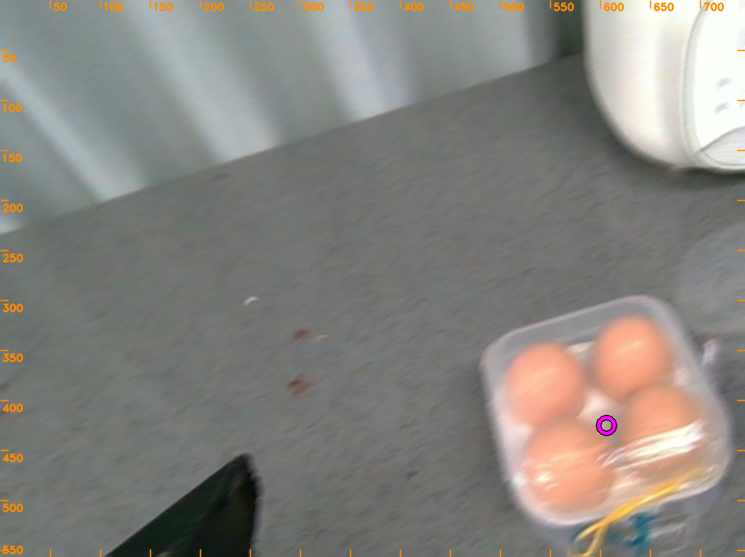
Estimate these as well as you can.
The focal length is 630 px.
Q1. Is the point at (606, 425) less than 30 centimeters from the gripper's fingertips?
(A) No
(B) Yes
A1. (B)

